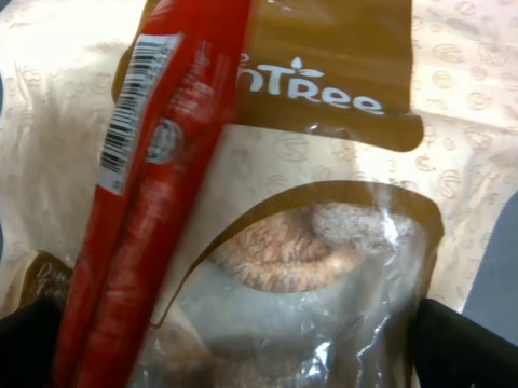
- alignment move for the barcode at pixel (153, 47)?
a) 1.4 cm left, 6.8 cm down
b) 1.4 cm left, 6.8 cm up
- b) 1.4 cm left, 6.8 cm up
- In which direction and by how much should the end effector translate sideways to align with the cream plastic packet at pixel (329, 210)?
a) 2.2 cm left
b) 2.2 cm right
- b) 2.2 cm right
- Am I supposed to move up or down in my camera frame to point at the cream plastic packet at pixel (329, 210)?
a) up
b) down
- a) up
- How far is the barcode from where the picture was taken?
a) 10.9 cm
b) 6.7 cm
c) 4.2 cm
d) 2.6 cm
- b) 6.7 cm
